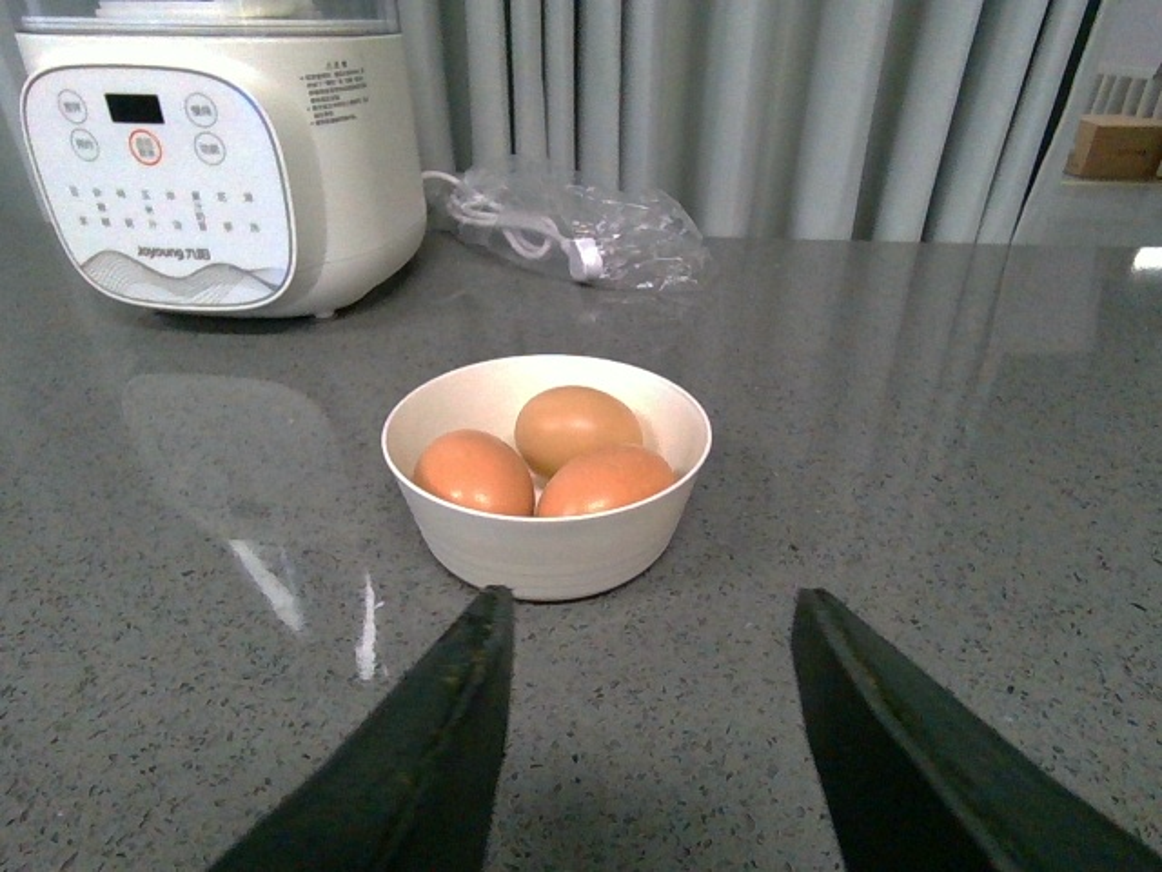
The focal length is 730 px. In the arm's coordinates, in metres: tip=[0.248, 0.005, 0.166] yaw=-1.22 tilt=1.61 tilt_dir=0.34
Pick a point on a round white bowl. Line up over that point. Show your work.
Round white bowl: at (547, 535)
Spot straight below the gripper: below the picture
Gap right in the picture ≈ -0.020 m
Gap up in the picture ≈ 0.103 m
Picture right, in the arm's axes = (cos(yaw), sin(yaw)) = (cos(-1.22), sin(-1.22)) = (0.344, -0.939)
Picture up, in the arm's axes = (-sin(yaw), cos(yaw)) = (0.939, 0.344)
Move = gap right · picture right + gap up · picture up = -0.020 · (0.344, -0.939) + 0.103 · (0.939, 0.344) = (0.090, 0.054) m
Target = tip + move = (0.248, 0.005) + (0.090, 0.054) = (0.338, 0.059) m
Length of the move = √(0.090² + 0.054²) = 0.105 m
Lined up before moving (within 0.02 m)? 0.105 ≥ 0.02, so no
